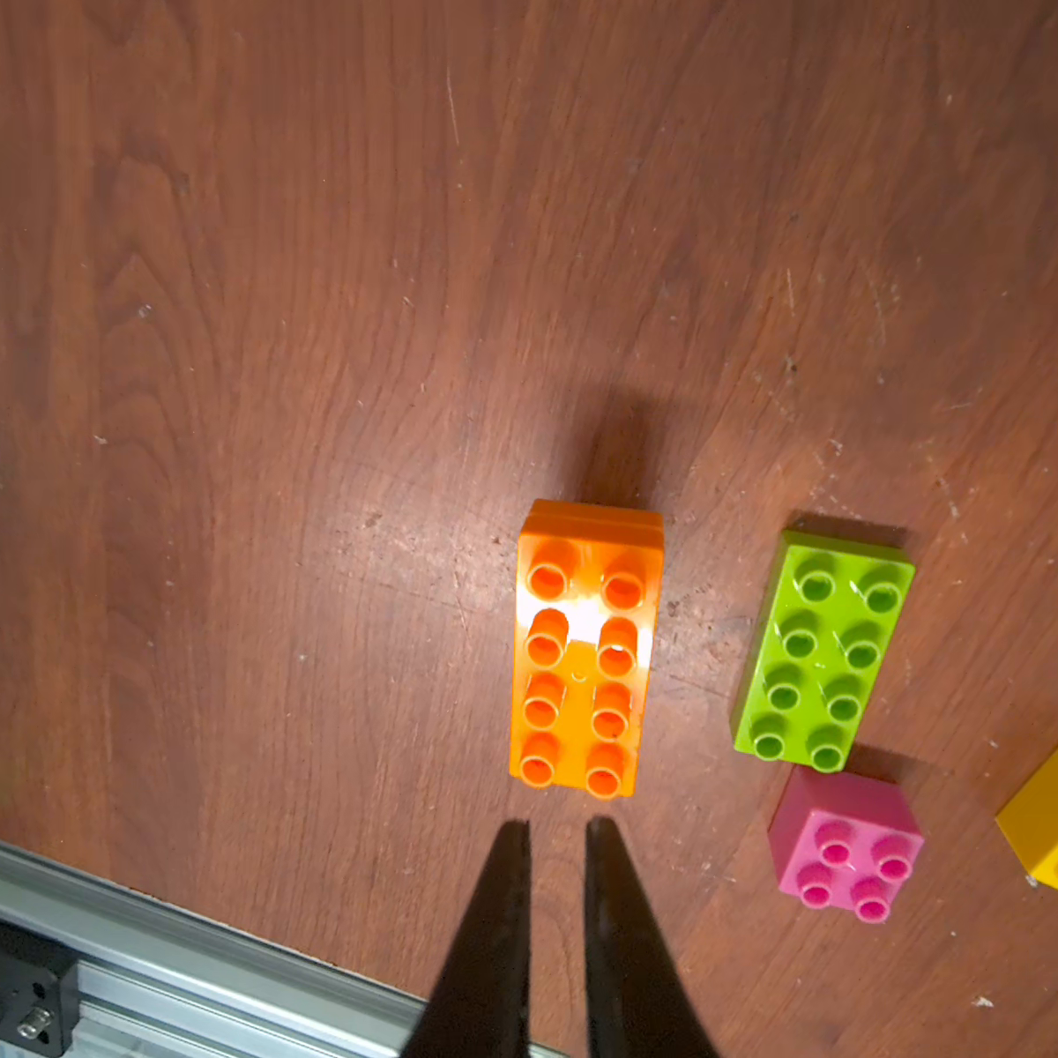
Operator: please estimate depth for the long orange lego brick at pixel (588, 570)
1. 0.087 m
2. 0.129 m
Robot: 2. 0.129 m
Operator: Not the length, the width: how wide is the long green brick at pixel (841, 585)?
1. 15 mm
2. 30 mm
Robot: 2. 30 mm
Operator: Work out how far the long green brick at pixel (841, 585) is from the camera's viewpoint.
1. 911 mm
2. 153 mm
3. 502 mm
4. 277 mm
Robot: 2. 153 mm
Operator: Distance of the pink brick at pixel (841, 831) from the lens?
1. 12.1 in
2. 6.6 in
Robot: 2. 6.6 in
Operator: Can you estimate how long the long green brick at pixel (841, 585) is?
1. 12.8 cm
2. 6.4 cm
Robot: 2. 6.4 cm
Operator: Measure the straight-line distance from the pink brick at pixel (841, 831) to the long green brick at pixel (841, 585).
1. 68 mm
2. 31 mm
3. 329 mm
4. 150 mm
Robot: 1. 68 mm
